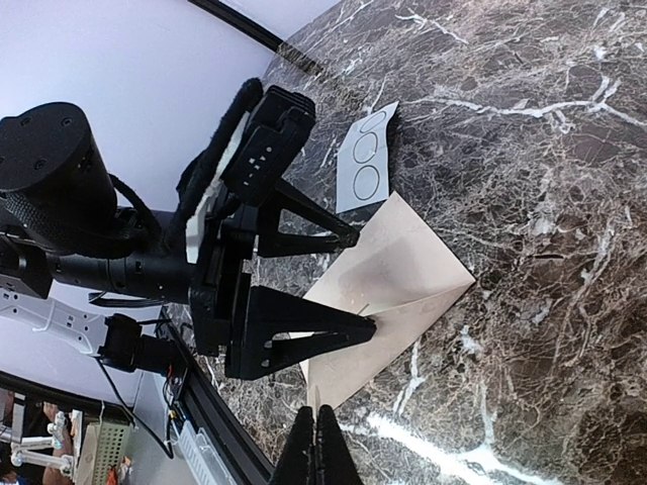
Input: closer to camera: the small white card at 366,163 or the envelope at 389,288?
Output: The envelope.
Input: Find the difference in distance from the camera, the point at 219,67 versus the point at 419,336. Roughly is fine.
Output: 54 centimetres.
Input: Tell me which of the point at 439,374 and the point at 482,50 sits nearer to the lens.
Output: The point at 439,374.
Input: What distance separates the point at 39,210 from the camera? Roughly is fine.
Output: 12 centimetres.
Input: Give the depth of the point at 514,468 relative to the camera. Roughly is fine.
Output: 13 centimetres.
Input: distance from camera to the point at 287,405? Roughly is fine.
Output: 29 centimetres.
